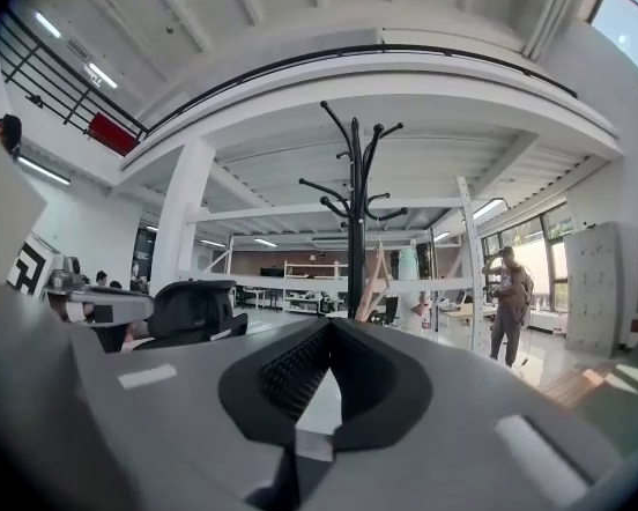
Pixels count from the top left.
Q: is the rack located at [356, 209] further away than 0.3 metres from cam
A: yes
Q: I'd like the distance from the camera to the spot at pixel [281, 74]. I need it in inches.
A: 37.4 inches
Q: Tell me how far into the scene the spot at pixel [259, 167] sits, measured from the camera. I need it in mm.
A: 2162 millimetres
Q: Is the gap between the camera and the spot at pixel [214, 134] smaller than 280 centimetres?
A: yes
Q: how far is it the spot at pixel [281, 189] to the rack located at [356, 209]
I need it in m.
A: 2.592 metres
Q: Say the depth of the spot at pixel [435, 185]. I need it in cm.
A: 226.3 centimetres
